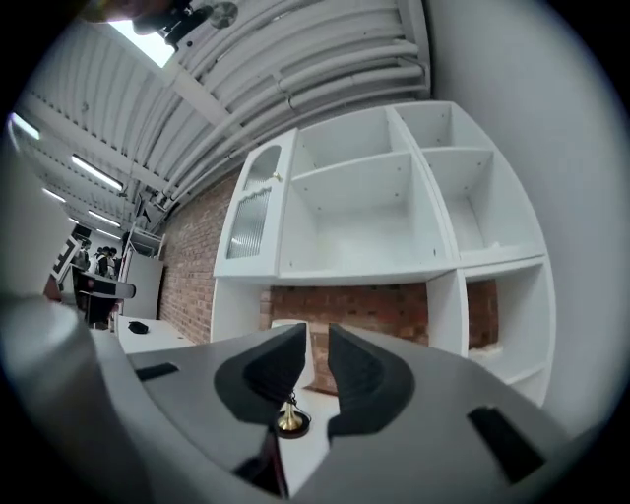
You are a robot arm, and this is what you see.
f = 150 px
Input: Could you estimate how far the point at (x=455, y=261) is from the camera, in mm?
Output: 236 mm, roughly.
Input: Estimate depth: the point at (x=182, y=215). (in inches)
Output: 74.1 in from the camera.
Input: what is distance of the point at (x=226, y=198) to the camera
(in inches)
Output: Approximately 50.8 in.
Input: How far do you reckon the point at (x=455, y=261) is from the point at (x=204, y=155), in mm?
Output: Best guess: 2253 mm.
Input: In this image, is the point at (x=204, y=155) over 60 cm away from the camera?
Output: Yep
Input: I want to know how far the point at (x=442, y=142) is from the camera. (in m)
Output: I'd say 0.505 m.
